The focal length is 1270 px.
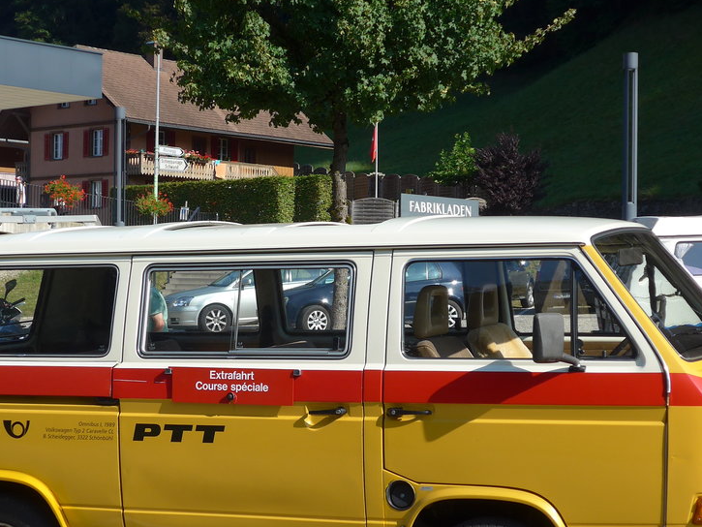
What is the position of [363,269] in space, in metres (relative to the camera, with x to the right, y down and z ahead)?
(0.06, 0.03, 6.16)

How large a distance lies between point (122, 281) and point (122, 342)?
32 cm

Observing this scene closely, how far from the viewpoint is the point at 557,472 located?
5723 mm

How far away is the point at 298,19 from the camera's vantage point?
1681cm

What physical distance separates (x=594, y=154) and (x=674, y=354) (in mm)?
59691

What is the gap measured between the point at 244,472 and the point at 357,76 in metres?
11.1

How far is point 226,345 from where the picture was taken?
6.34 meters

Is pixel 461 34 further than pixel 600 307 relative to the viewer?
Yes

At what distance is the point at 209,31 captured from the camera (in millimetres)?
17073

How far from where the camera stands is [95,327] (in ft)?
21.6

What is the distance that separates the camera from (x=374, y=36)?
16460 millimetres

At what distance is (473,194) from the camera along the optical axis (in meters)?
56.2

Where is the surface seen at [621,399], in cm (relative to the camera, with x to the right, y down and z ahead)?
(120, 61, 568)

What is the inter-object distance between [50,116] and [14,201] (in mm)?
22301

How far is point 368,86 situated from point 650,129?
167 feet

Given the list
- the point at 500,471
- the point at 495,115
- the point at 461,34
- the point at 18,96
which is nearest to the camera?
the point at 500,471

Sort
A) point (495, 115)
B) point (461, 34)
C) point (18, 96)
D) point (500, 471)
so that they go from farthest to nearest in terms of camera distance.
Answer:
1. point (495, 115)
2. point (18, 96)
3. point (461, 34)
4. point (500, 471)

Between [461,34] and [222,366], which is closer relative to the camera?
[222,366]

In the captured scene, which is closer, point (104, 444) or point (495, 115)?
point (104, 444)

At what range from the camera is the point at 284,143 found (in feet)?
241

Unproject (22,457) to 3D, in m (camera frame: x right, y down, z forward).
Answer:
(-1.72, 1.02, 6.55)

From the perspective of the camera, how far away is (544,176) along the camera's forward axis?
183ft

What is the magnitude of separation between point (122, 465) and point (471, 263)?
2.05 metres
